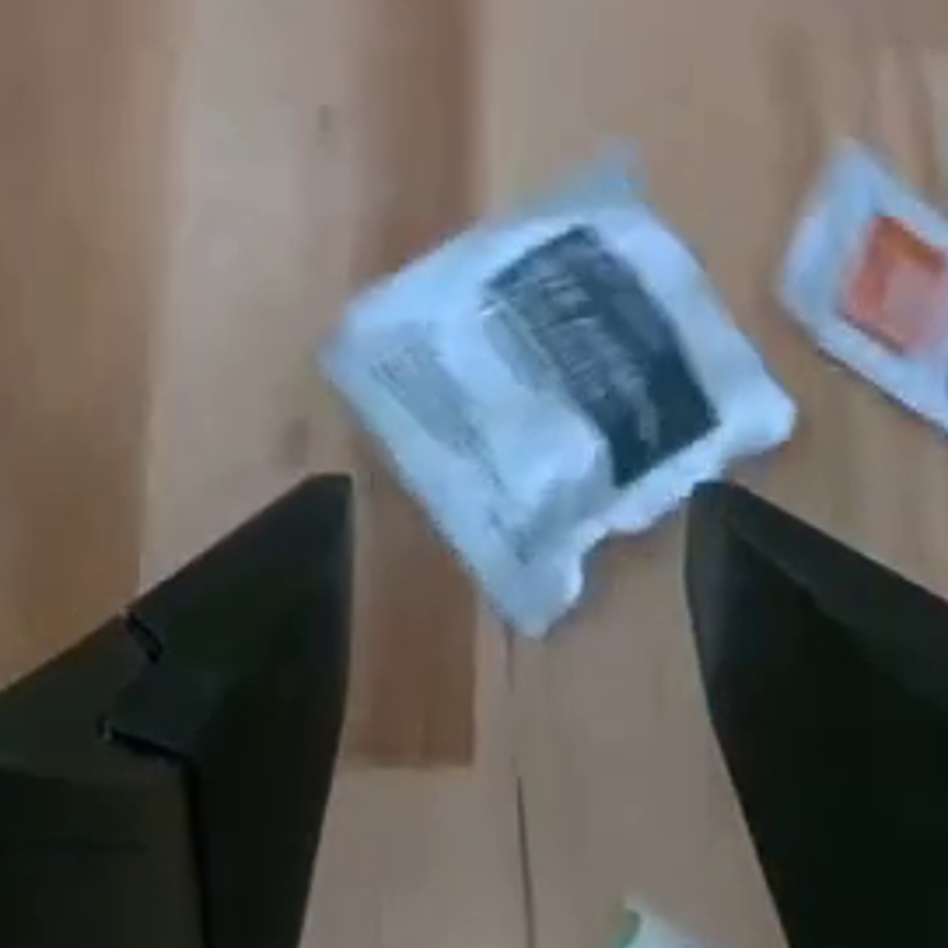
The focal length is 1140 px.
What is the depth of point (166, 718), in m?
0.062
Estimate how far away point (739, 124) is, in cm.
17.9
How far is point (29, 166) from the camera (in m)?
0.150
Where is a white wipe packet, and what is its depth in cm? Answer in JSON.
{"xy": [547, 372], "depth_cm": 15.8}
